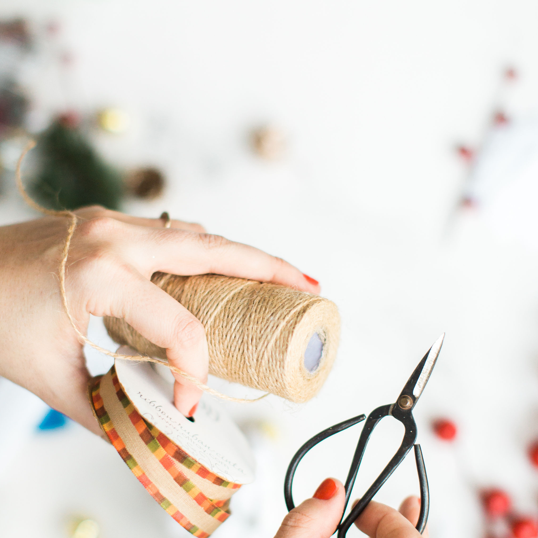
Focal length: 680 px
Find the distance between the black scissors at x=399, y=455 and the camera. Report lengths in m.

0.262

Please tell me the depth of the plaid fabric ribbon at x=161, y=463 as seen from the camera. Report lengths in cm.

25.8

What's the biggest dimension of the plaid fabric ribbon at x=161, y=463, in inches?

2.8

